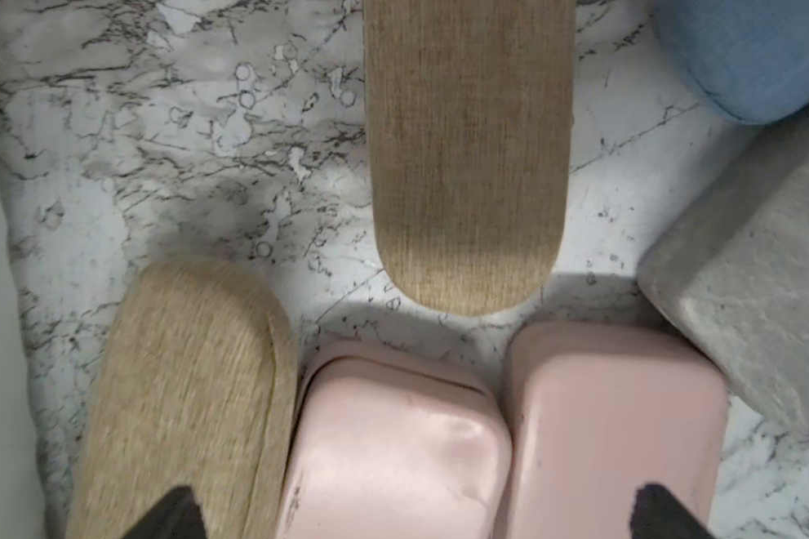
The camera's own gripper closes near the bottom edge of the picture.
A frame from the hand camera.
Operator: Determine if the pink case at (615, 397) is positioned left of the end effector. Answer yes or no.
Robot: no
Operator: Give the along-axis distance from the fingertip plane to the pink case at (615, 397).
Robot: Still 0.070 m.
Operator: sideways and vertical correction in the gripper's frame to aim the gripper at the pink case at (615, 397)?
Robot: It's 0.061 m to the right and 0.037 m down.
